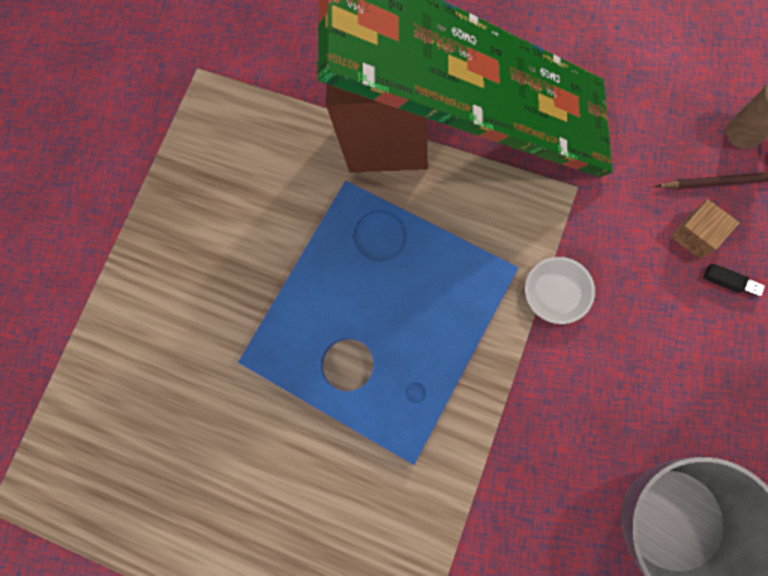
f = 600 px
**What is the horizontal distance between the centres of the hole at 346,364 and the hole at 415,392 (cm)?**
6

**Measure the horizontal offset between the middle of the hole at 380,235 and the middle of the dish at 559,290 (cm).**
14

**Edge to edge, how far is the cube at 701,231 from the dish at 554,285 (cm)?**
7

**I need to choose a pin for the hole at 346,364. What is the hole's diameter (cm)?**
4

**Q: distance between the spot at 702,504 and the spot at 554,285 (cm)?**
18

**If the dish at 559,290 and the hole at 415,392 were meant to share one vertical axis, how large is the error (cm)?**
13

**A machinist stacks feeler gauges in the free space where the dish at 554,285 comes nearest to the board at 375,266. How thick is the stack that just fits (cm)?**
1

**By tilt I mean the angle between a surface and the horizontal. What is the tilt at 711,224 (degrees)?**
0

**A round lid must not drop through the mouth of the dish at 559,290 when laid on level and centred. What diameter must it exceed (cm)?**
5

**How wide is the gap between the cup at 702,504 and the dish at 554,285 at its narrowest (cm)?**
11

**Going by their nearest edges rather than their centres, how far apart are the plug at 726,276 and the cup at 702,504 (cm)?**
13

